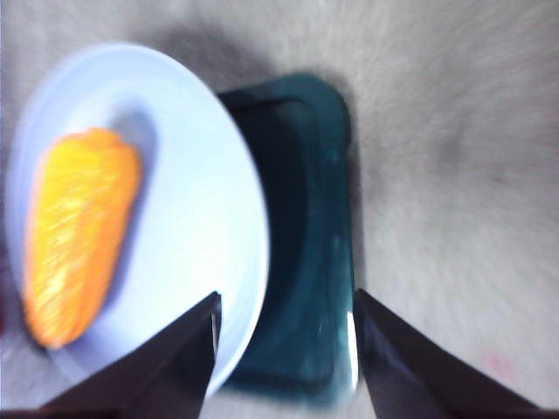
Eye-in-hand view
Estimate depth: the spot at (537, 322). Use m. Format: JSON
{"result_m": 0.154}
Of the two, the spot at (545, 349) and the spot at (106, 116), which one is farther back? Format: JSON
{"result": "spot at (106, 116)"}
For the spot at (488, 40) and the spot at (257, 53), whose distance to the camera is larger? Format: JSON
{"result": "spot at (257, 53)"}
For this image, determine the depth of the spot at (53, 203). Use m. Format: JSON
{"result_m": 0.212}
